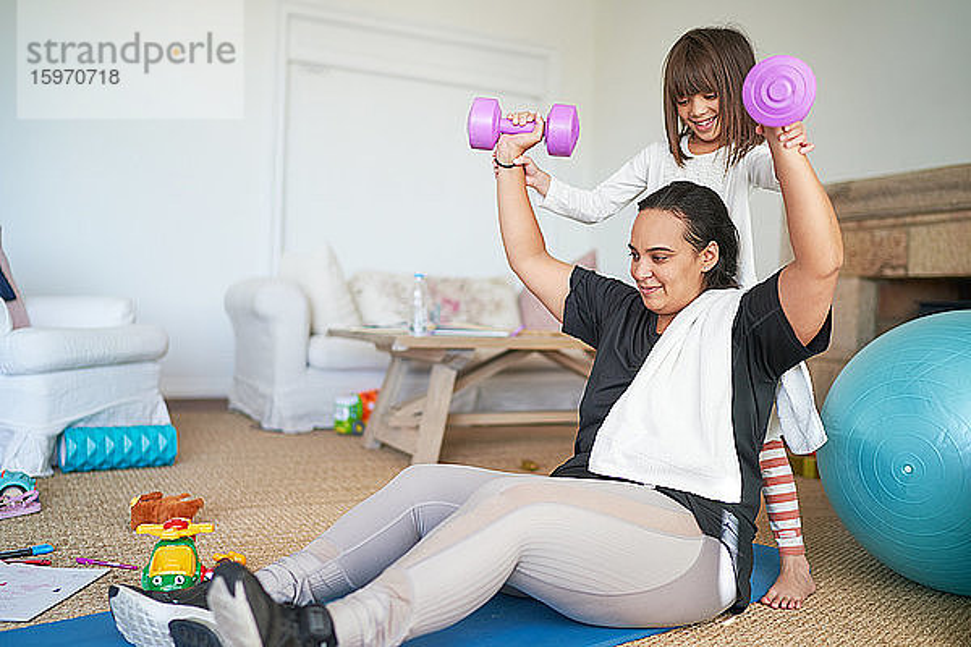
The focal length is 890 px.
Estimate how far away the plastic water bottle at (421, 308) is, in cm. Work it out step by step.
Edge pixels: (420, 273), (420, 335)
Real span ≈ 23.0 cm
Span in the image = 335 − 273 = 62 px
Distance = focal length × real span ÷ span in the image = 890 × 23.0 ÷ 62 = 330.2 cm
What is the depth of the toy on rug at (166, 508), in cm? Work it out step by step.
Edge pixels: (130, 513), (203, 500)
Real span ≈ 17.9 cm
Span in the image = √((203 − 130)² + (513 − 500)²) = 74 px
Distance = focal length × real span ÷ span in the image = 890 × 17.9 ÷ 74 = 215.3 cm
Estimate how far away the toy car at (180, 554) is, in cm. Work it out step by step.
Edge pixels: (135, 529), (214, 529)
Real span ≈ 14.4 cm
Span in the image = 214 − 135 = 79 px
Distance = focal length × real span ÷ span in the image = 890 × 14.4 ÷ 79 = 162.2 cm
